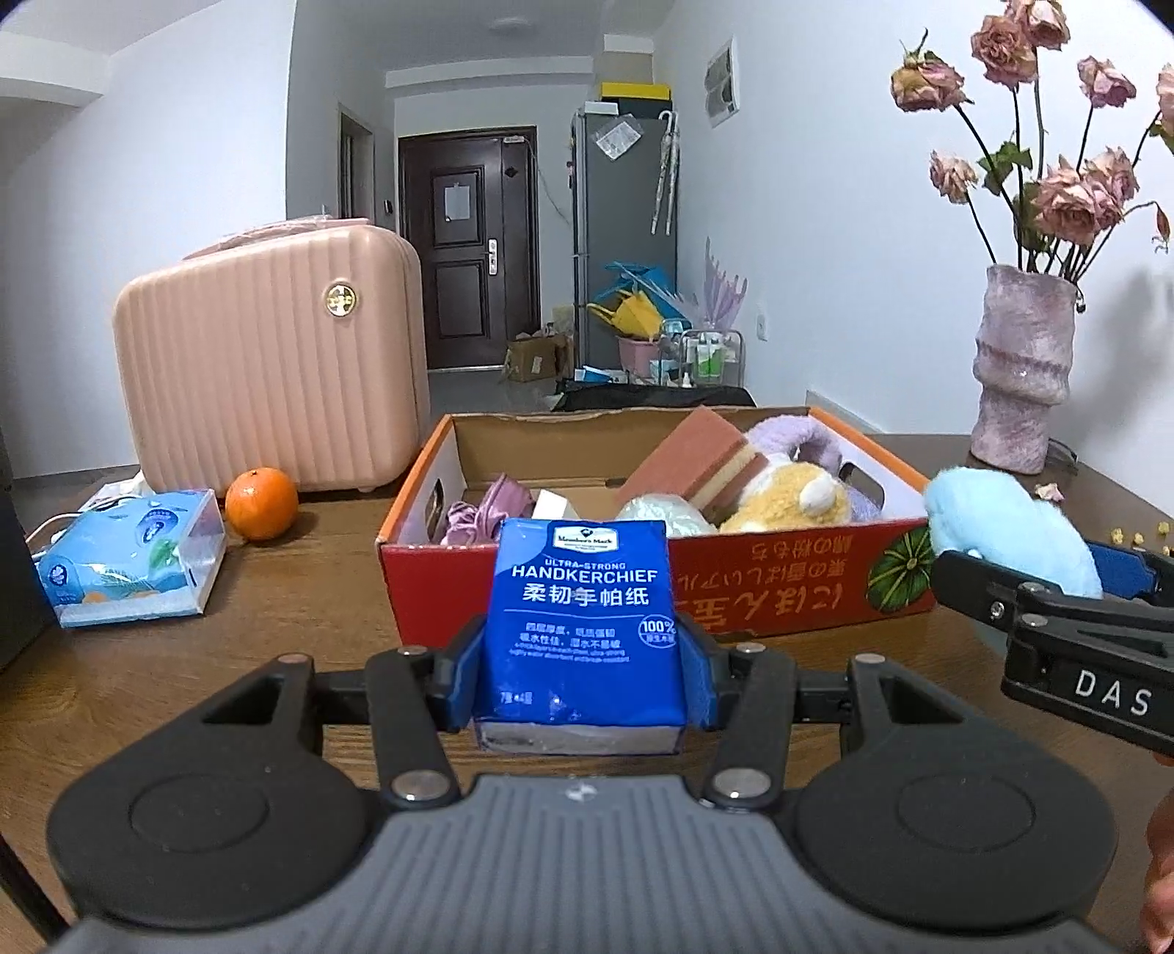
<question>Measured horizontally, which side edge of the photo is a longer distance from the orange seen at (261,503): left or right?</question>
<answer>Right</answer>
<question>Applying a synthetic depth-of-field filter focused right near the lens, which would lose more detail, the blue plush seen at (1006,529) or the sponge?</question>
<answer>The sponge</answer>
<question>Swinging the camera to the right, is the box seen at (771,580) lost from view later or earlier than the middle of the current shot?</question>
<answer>Later</answer>
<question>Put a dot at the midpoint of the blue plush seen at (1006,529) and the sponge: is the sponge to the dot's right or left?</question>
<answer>Left</answer>
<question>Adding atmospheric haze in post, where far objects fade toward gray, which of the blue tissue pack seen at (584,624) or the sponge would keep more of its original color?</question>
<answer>The blue tissue pack</answer>
